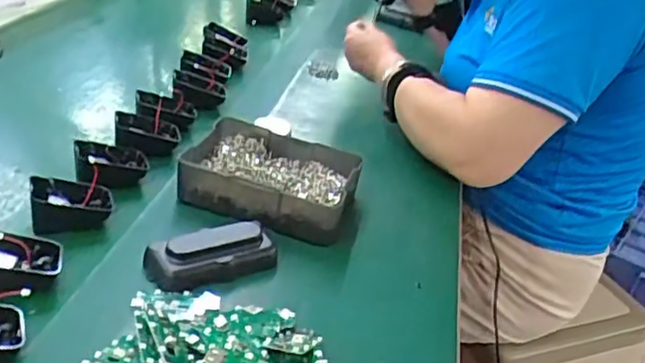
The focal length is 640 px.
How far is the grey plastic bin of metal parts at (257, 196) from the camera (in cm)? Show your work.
Endpoints: (181, 154), (349, 207)
Physical span ≈ 17.6 cm
Span in the image = √((349 - 181)² + (207 - 154)²) = 176 px
Depth = focal length · physical span / span in the image = 640 · 17.6 / 176 = 64.0 cm
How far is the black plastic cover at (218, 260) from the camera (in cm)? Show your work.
Endpoints: (143, 270), (273, 243)
Physical span ≈ 10.9 cm
Span in the image = √((273 - 143)² + (270 - 243)²) = 133 px
Depth = focal length · physical span / span in the image = 640 · 10.9 / 133 = 52.5 cm
